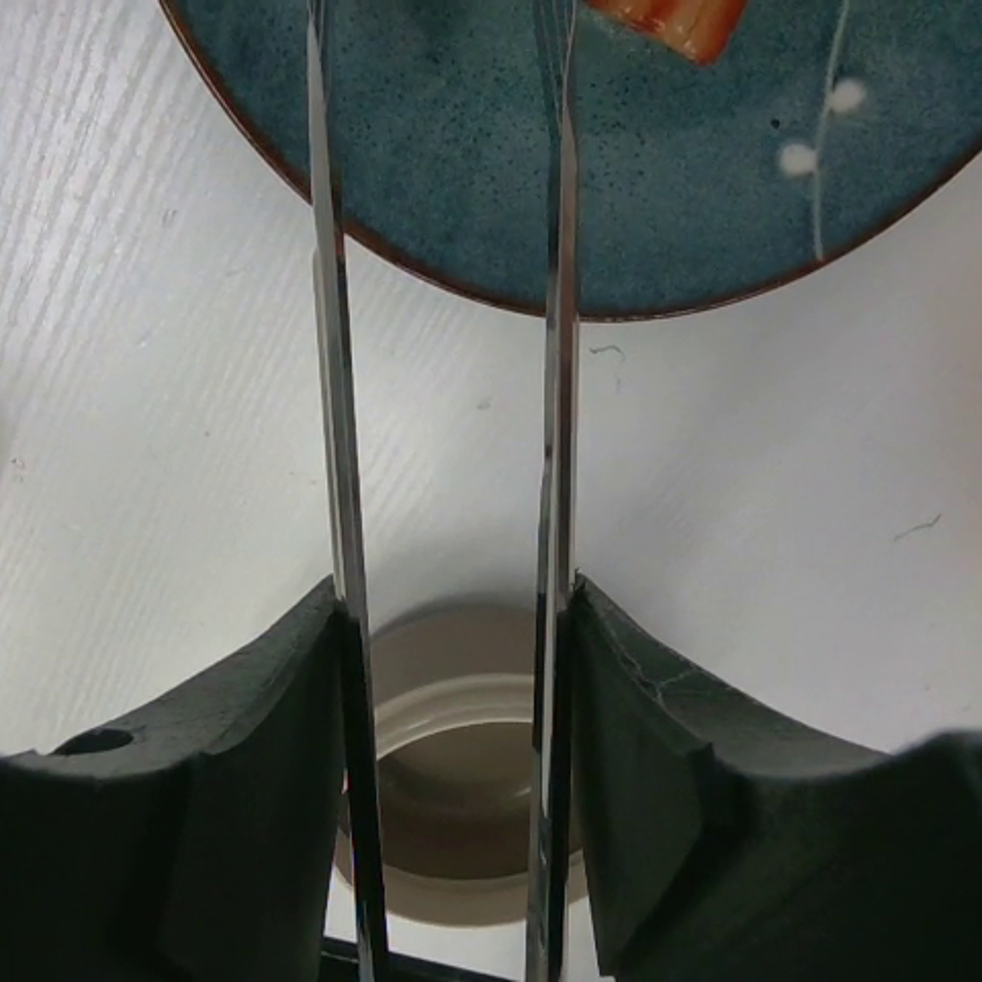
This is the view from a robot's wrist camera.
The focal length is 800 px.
The separation between the fingertips and the dark blue plate at [426, 164] measures 10.1 centimetres.
